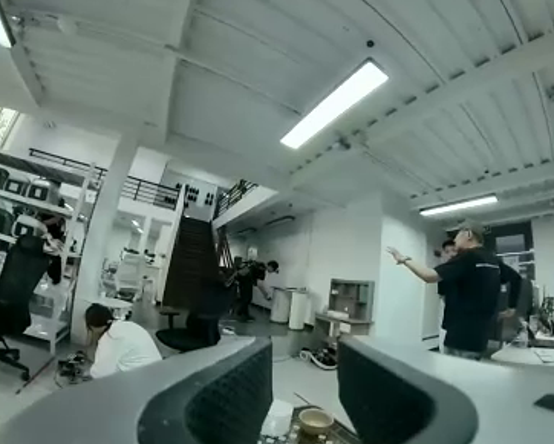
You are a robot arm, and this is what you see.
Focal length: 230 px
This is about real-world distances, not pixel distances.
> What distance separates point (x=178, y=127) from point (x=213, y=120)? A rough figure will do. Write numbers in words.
sixty-three centimetres
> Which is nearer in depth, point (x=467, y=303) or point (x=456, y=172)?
point (x=467, y=303)
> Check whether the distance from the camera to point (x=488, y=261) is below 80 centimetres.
no
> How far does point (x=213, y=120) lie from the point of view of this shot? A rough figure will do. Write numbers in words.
two hundred seventy-two centimetres
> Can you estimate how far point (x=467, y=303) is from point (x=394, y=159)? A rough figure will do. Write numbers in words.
two hundred nineteen centimetres
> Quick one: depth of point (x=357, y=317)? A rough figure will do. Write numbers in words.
three hundred twenty-six centimetres
